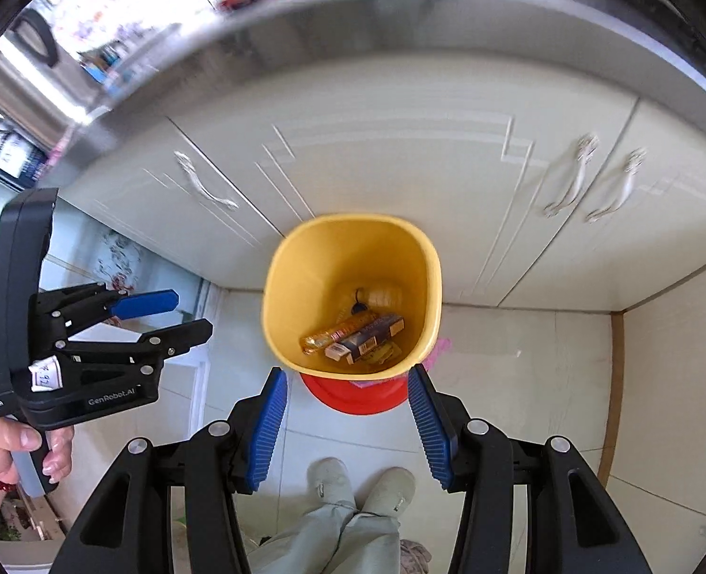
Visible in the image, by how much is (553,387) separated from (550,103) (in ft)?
2.509

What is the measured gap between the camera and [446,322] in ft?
2.558

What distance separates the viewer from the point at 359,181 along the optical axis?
0.314 metres

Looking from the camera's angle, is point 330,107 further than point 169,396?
No

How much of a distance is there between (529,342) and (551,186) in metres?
0.596

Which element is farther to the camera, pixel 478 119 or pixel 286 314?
pixel 286 314

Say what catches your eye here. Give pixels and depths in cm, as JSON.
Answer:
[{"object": "yellow bin", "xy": [313, 251], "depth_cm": 44.6}, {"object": "orange bottle", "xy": [339, 332], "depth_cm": 47.2}, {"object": "dark box", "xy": [375, 335], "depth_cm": 48.7}]

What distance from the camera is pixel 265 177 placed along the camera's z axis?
325 millimetres

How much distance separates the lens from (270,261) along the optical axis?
24.78 inches

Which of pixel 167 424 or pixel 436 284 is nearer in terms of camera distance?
pixel 436 284

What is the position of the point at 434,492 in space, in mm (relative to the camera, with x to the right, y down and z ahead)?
(228, 565, 638)

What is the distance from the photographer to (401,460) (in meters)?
0.692

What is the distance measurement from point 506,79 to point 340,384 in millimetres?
546

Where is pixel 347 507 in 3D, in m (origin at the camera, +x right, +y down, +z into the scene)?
(-0.013, 0.584, 0.613)

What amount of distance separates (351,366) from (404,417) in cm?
36.7

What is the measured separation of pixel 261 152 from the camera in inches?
10.98

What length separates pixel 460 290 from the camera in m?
0.622

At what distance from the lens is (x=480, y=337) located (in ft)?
2.431
